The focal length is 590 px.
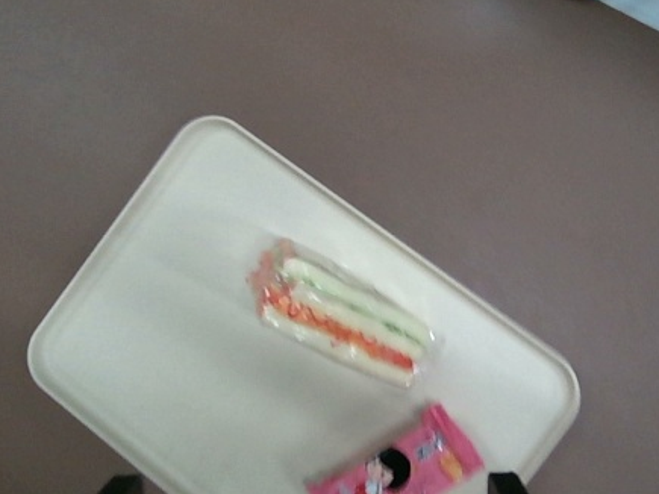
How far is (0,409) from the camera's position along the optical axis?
19.18 inches

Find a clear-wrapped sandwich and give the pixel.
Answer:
(344, 312)

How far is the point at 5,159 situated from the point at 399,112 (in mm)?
338

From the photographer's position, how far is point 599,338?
43.0cm

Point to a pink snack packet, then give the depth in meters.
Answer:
(399, 473), 0.406 meters

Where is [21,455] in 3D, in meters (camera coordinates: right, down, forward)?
(-0.252, 0.172, 0.480)

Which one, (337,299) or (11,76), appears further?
(11,76)

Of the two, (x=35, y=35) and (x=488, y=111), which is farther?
(x=35, y=35)

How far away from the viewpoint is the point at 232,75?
1.629 ft

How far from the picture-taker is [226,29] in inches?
19.77

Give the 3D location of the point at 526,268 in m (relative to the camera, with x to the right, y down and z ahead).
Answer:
(0.152, 0.017, 0.444)

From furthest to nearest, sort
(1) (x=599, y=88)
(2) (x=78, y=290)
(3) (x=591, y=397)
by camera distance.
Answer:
(2) (x=78, y=290)
(1) (x=599, y=88)
(3) (x=591, y=397)

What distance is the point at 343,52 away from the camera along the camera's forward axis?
0.49 meters

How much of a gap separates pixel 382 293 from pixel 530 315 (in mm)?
116

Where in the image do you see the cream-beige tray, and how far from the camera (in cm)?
(168, 353), 47.5 cm

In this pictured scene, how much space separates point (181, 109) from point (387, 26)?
0.602 feet

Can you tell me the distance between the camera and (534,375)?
0.43 m

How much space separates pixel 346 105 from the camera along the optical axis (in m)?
0.48

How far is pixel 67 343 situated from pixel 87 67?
23.5 centimetres

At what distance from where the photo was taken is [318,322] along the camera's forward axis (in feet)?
1.48
